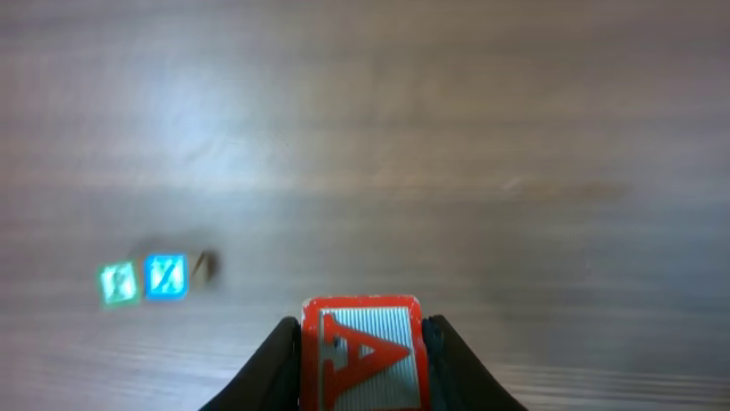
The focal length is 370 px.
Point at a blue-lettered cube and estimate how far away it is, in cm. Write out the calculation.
Pixel: (165, 266)
Edge pixels: (165, 255), (167, 299)
Span in pixels = sqrt((167 - 165)^2 + (299 - 255)^2) = 44 px
Actual span: about 3.1 cm
Depth = focal length * actual span / span in pixels = 370 * 3.1 / 44 = 26.1 cm
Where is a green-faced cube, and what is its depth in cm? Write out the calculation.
Pixel: (120, 289)
Edge pixels: (115, 264), (123, 305)
Span in pixels = sqrt((123 - 115)^2 + (305 - 264)^2) = 42 px
Actual span: about 3.0 cm
Depth = focal length * actual span / span in pixels = 370 * 3.0 / 42 = 26.4 cm
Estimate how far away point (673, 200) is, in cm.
25.5
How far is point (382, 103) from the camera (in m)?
0.268
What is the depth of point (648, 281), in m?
0.259
